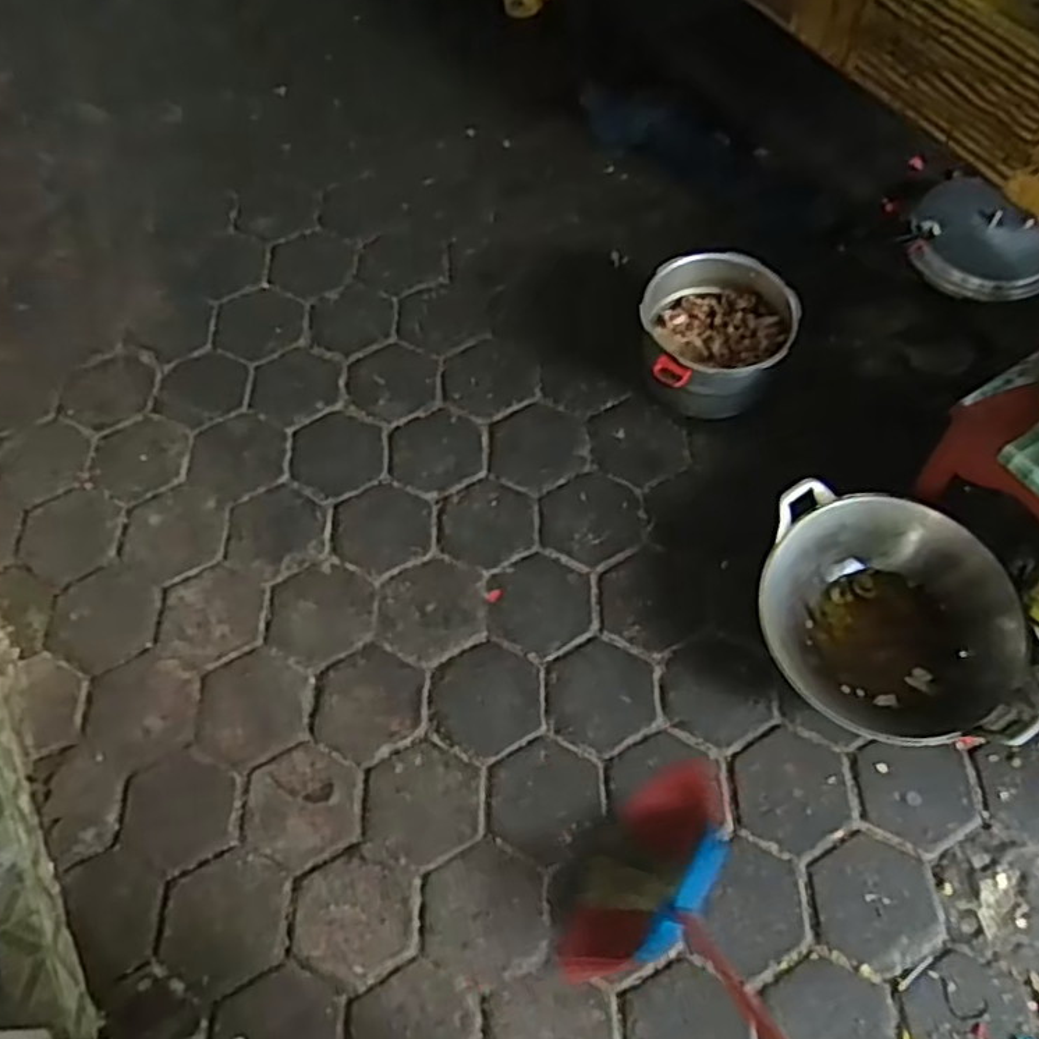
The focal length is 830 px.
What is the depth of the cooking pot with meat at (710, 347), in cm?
160.2
